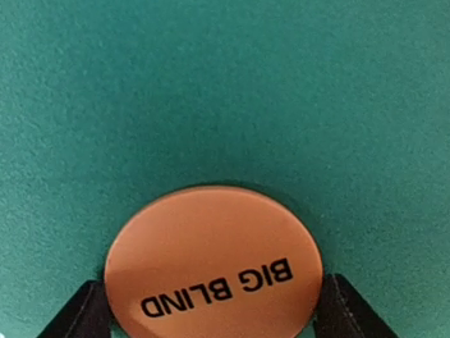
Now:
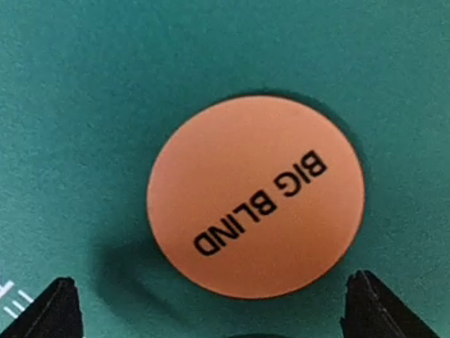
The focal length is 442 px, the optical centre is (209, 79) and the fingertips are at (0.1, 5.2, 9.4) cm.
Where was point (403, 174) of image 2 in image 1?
[368, 204]
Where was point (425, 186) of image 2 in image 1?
[392, 216]
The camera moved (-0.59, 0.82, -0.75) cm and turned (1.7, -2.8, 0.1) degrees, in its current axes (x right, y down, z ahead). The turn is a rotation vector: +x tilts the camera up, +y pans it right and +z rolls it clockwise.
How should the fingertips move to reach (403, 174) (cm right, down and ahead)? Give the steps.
Same point in image 1: (368, 204)
Lens distortion: noticeable, but triangulation still works here
Corrected for the turn = (368, 204) rotated by (-1.7, 2.8, -0.1) degrees = (395, 221)
Shift in y = 221 − 174 = 47 px
Pixels from centre = 221 − 79 = 142 px
Depth = (focal length × move down − pixels from centre × move ahead) ÷ shift = (442 × 0.82 − 142 × (-0.75)) ÷ 47 = (362.44 − (-106.5)) ÷ 47 = 468.94 ÷ 47 = 10.0 cm
Right of the camera ≈ 4.8 cm
Down from the camera ≈ 2.3 cm
From the fingertips = (right, down, depth) − fingertips = (4.8, 2.3, 10.0) − (0.1, 5.2, 9.4) = (4.7, -2.9, 0.6) cm
Between the fingers? no
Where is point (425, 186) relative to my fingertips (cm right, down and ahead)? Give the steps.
Same point in image 1: (392, 216)
Lens distortion: noticeable, but triangulation still works here
Corrected for the turn = (392, 216) rotated by (-1.7, 2.8, -0.1) degrees = (420, 233)
Shift in y = 233 − 186 = 47 px
Pixels from centre = 233 − 79 = 154 px
Depth = (focal length × move down − pixels from centre × move ahead) ÷ shift = (442 × 0.82 − 154 × (-0.75)) ÷ 47 = (362.44 − (-115.5)) ÷ 47 = 477.94 ÷ 47 = 10.2 cm
Right of the camera ≈ 5.5 cm
Down from the camera ≈ 2.8 cm
From the fingertips = (right, down, depth) − fingertips = (5.5, 2.8, 10.2) − (0.1, 5.2, 9.4) = (5.4, -2.4, 0.8) cm
Between the fingers? no
